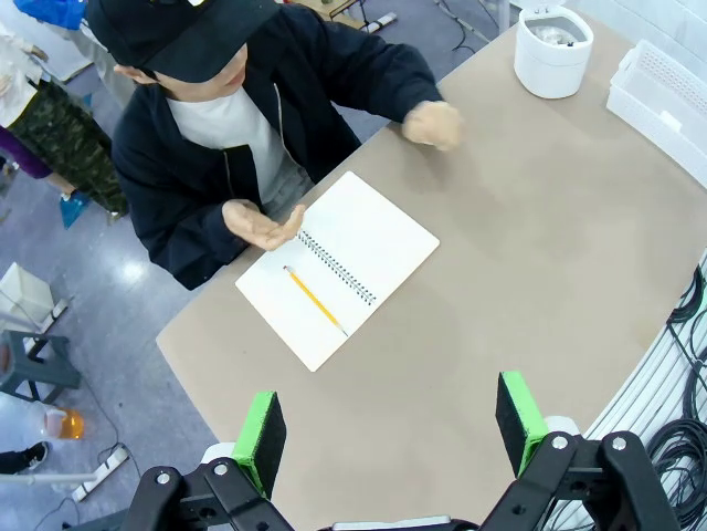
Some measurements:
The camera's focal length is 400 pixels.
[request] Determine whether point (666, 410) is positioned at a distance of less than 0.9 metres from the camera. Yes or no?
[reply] Yes.
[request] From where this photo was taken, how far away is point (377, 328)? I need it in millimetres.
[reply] 591 millimetres.
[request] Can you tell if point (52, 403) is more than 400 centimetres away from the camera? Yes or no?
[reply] No.
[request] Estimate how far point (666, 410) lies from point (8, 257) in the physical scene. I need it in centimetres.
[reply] 349.8 centimetres.
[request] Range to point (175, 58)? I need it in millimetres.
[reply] 345 millimetres.
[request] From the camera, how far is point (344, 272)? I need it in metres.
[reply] 0.629 metres.
